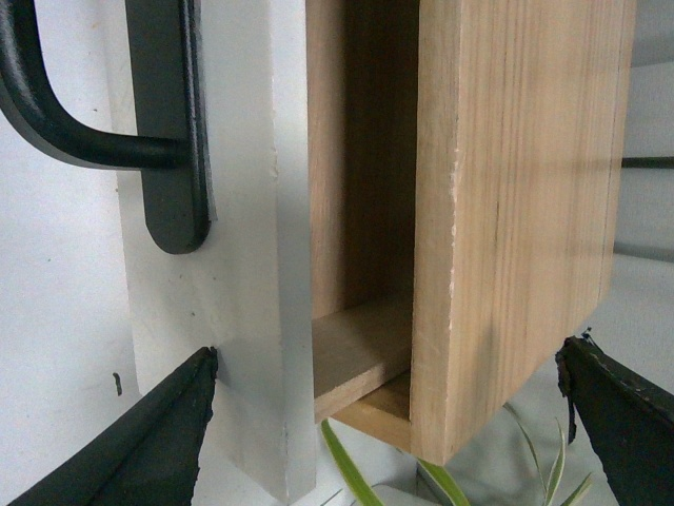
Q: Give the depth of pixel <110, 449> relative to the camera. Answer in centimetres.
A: 6.8 centimetres
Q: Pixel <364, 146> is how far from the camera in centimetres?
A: 20.0 centimetres
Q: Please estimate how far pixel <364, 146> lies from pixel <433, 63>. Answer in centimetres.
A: 9.9 centimetres
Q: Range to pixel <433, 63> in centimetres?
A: 10.2 centimetres
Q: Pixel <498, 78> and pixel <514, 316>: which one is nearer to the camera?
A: pixel <498, 78>
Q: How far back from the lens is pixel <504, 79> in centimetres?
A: 12.0 centimetres
